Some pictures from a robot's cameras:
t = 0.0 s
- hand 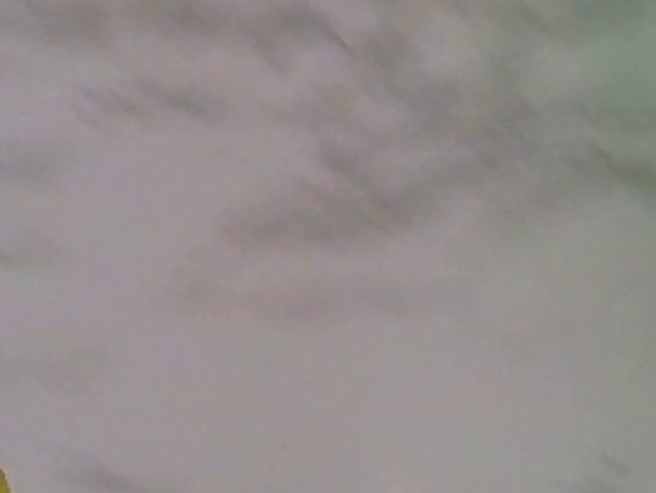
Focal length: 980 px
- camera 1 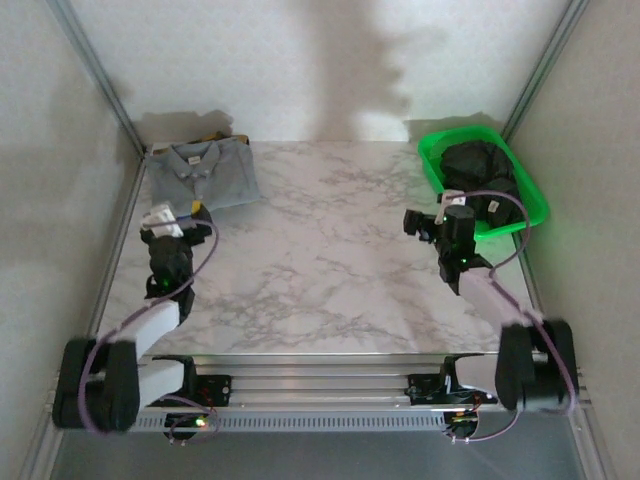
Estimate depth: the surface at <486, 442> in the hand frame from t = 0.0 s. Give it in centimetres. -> About 25.6 cm.
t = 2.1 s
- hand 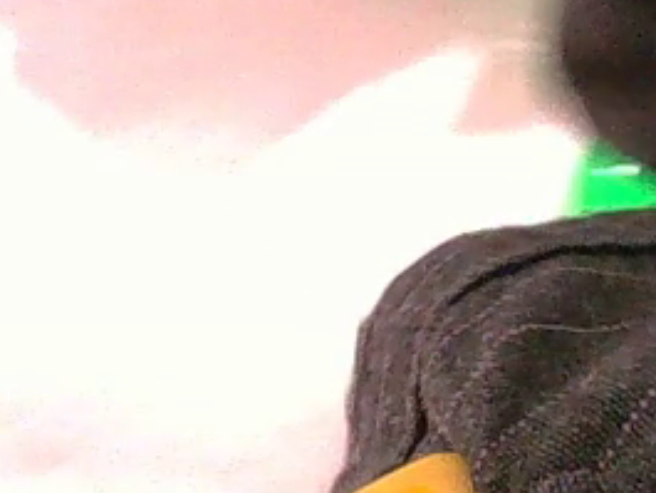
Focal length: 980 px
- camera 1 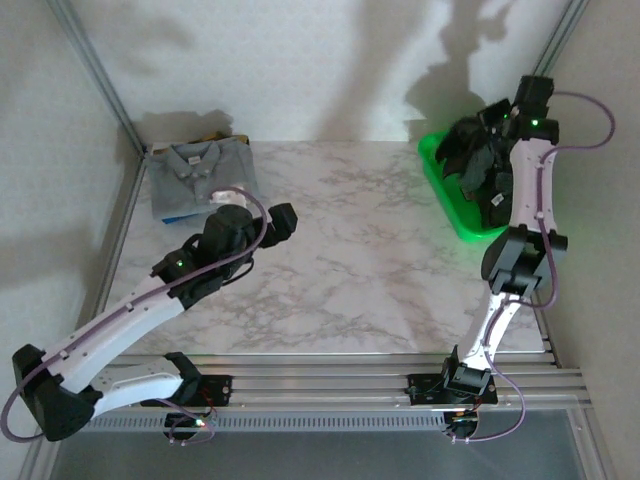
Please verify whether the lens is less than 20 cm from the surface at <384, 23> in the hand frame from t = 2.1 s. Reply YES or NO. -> NO.
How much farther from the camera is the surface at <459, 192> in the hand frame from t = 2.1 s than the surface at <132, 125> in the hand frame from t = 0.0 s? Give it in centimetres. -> 9.1 cm.
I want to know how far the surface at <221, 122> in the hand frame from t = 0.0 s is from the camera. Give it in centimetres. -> About 34.0 cm.
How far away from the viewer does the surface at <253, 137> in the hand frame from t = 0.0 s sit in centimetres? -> About 33.3 cm.
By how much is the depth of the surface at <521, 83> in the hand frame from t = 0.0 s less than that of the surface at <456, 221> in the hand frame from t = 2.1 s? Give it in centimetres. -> 14.6 cm.
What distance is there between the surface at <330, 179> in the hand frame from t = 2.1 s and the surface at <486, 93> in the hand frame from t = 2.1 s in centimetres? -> About 7.4 cm.
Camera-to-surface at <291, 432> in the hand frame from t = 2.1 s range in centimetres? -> About 53.2 cm.
